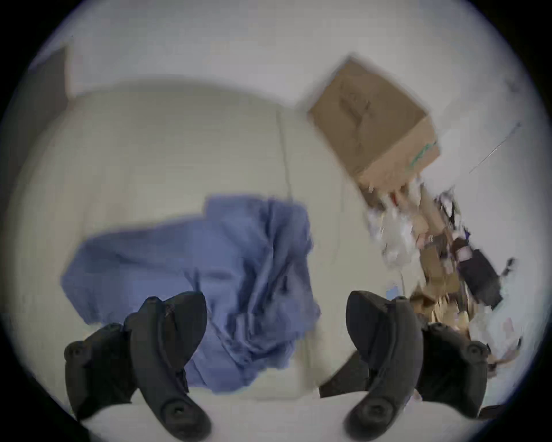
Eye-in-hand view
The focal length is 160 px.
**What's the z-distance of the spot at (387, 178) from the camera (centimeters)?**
Roughly 73.2 centimeters from the viewpoint.

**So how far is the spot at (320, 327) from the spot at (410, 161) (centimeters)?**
That's roughly 85.0 centimeters.

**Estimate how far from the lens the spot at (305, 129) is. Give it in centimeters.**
Close to 75.8 centimeters.

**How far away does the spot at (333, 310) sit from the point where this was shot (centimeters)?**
The camera is 35.3 centimeters from the spot at (333, 310).

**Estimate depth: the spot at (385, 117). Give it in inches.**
Somewhere near 20.7 inches.

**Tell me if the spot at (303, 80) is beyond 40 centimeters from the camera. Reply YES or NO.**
YES.

